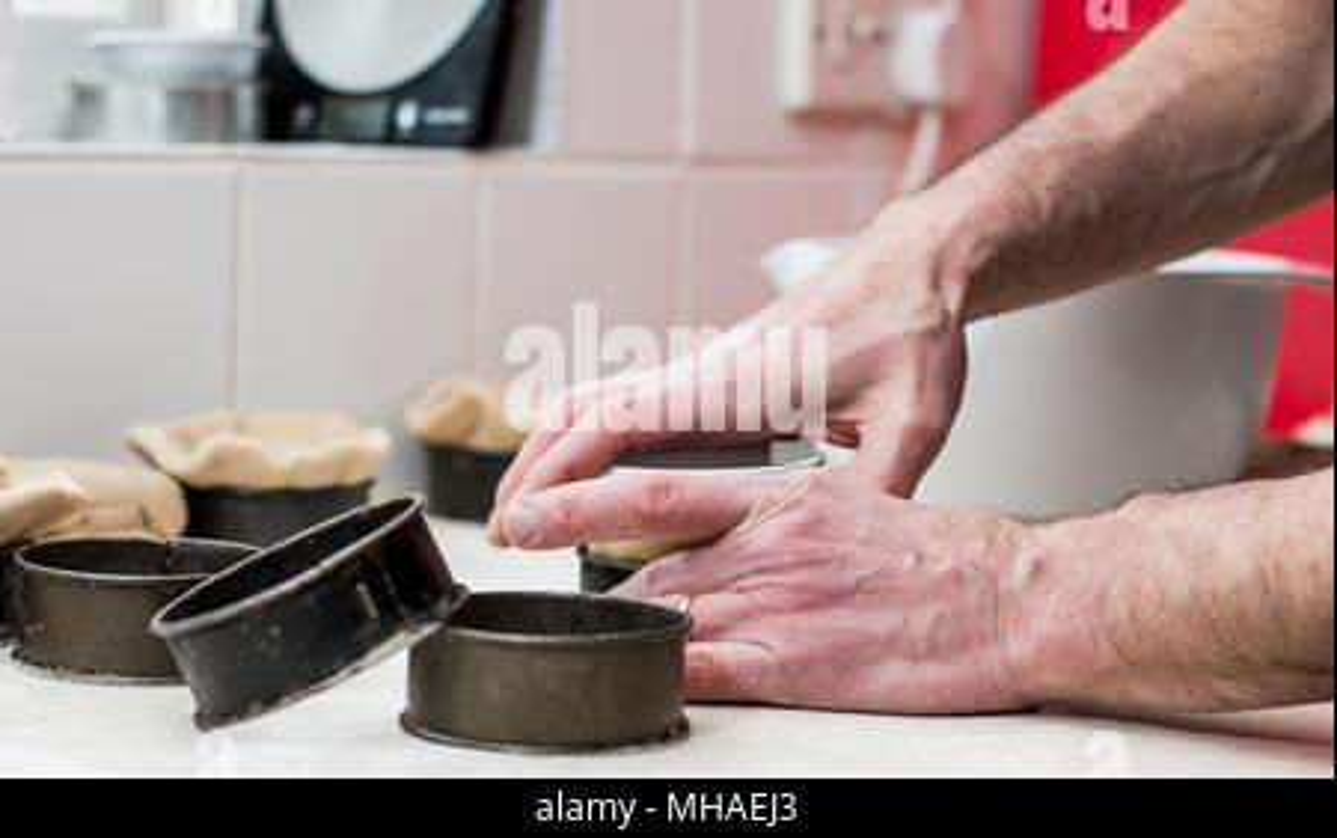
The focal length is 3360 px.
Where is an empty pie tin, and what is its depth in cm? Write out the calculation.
Pixel: (310, 613)
Edge pixels: (182, 673), (438, 551)
Apparent size = √((438 - 182)² + (673 - 551)²) = 284 px
True size ≈ 9.0 cm
Distance from the camera = focal length · true size / apparent size = 3360 · 9.0 / 284 = 106.5 cm
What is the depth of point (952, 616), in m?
1.15
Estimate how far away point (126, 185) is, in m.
1.50
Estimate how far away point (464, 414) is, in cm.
153.8
